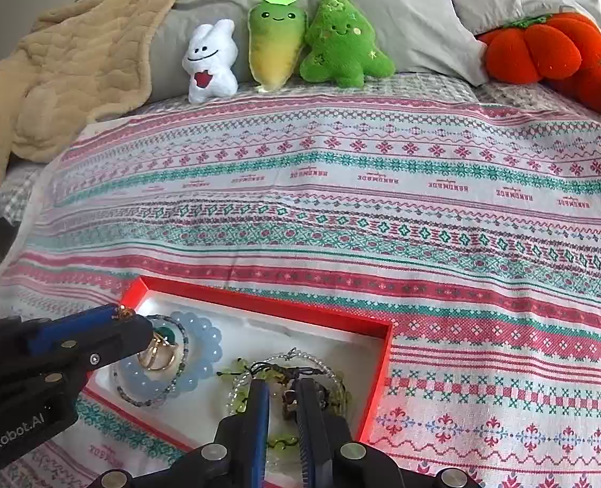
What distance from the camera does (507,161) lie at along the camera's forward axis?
0.316 meters

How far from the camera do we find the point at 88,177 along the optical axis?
521mm

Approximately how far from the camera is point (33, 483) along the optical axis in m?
0.150

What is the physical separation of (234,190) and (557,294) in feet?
1.135

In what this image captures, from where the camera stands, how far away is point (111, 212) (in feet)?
1.251

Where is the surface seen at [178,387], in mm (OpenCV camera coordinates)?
(-74, 84, 173)

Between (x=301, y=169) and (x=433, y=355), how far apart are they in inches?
9.78

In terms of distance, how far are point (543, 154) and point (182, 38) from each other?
30.41 inches

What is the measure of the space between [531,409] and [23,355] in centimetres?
28.4

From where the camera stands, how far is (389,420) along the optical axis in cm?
17.6

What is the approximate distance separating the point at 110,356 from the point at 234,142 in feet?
1.202

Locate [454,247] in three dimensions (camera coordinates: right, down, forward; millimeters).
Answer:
(135, -1, 266)

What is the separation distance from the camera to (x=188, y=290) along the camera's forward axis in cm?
21.8

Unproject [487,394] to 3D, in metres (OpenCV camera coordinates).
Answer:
(0.120, 0.088, 0.166)

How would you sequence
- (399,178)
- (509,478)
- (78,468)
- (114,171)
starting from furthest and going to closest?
(114,171)
(399,178)
(78,468)
(509,478)

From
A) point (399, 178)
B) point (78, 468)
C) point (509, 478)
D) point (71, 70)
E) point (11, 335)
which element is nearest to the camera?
point (11, 335)

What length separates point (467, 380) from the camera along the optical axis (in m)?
0.178

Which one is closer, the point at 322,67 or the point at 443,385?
the point at 443,385

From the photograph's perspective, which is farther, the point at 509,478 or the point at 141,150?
the point at 141,150

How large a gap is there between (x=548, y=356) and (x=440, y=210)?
6.80 inches

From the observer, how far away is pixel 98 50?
72.1cm

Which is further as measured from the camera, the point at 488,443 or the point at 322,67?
the point at 322,67

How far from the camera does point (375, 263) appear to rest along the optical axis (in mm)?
254
